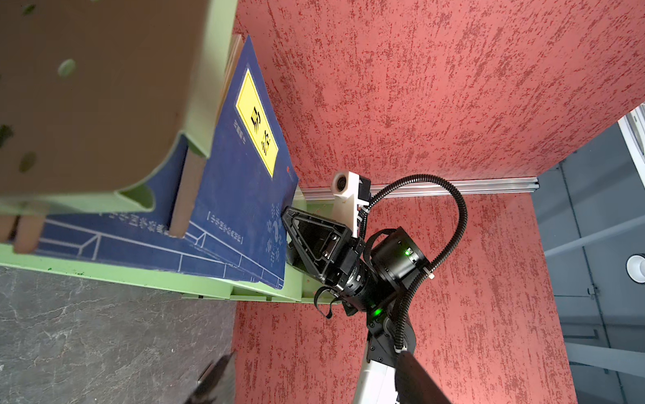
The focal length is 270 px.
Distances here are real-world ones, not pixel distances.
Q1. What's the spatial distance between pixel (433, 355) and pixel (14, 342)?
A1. About 867 mm.

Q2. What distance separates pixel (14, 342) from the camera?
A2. About 303 mm.

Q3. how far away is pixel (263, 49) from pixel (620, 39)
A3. About 538 mm.

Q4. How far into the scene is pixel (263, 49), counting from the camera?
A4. About 460 mm.

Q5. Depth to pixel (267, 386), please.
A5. About 817 mm.

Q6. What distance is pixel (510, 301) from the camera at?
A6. About 798 mm.

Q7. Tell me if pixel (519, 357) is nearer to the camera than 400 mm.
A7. No.

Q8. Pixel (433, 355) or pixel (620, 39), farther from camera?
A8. Pixel (433, 355).

